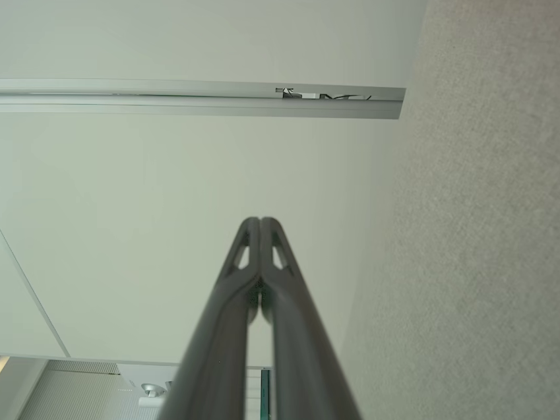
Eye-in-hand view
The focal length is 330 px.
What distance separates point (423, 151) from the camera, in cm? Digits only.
30.4
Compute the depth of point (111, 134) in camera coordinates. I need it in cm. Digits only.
68.7
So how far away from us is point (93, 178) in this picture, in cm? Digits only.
74.6
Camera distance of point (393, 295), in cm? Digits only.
36.1
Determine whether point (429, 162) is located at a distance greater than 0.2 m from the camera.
Yes.
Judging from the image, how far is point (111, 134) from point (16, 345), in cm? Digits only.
99.7
